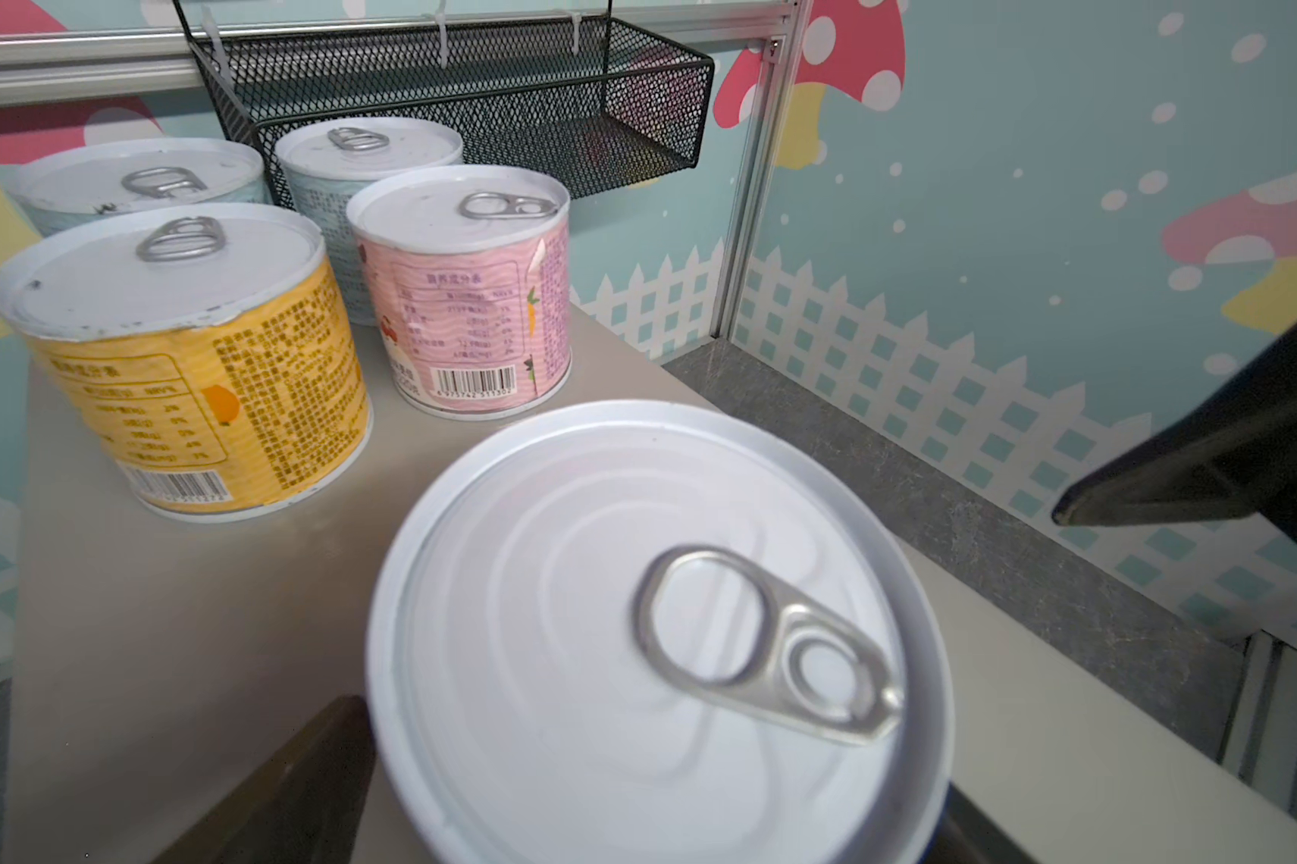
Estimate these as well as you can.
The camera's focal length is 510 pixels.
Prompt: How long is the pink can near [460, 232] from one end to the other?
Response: Estimated 9 centimetres.

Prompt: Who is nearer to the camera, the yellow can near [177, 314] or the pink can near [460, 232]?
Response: Should be the yellow can.

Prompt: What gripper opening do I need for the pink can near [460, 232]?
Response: roughly 7 centimetres

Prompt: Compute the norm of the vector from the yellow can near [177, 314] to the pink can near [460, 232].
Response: Somewhere around 8 centimetres.

